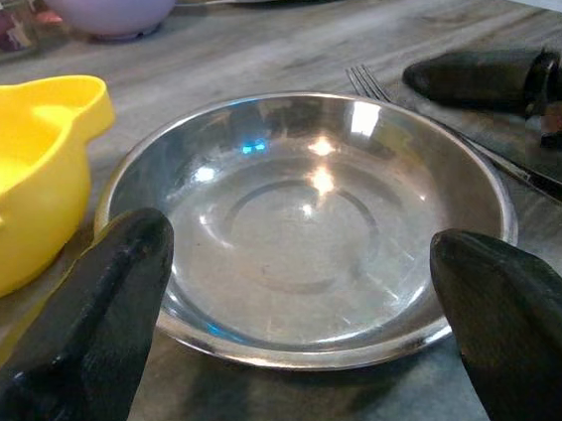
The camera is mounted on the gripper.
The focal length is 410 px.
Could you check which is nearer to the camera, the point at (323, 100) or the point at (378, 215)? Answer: The point at (378, 215) is the nearer one.
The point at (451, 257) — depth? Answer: 91 mm, roughly.
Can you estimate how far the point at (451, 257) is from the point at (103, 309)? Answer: Approximately 72 mm.
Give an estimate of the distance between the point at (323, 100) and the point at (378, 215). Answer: Approximately 74 mm.
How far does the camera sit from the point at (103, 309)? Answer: Its depth is about 63 mm.
